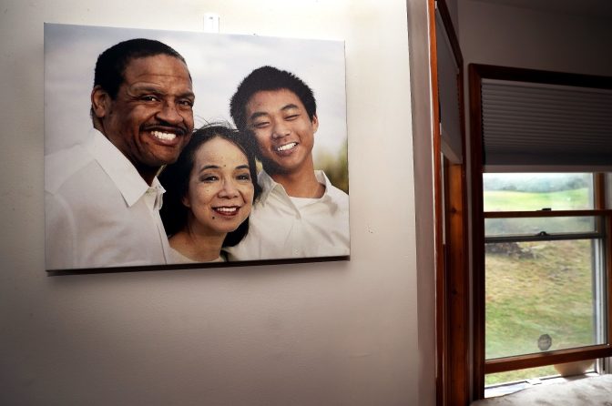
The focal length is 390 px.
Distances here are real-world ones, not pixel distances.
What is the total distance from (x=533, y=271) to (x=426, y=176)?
1.69 meters

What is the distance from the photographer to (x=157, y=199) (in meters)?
1.17

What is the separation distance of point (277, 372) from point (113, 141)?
0.86 m

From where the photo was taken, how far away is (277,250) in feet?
4.07

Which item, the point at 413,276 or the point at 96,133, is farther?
the point at 413,276

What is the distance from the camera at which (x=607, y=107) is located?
2.69 meters

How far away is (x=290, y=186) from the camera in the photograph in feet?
4.11

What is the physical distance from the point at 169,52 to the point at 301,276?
0.80m

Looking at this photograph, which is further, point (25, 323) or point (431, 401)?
point (431, 401)

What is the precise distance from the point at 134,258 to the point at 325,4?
3.32ft

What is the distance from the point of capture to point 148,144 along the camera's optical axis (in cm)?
116

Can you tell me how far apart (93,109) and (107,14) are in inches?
11.9

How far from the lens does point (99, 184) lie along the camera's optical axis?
114cm

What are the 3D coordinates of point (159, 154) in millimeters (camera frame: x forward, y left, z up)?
(1169, 433, 144)

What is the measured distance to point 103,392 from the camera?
1.15 m

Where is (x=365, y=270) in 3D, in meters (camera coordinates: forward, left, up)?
(1.32, -0.20, -0.23)

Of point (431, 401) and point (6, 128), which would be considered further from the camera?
point (431, 401)

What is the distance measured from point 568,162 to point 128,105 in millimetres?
2626

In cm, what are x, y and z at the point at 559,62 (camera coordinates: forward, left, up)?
(260, -167, 93)

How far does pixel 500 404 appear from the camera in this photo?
228 cm

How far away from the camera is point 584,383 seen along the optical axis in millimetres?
2484
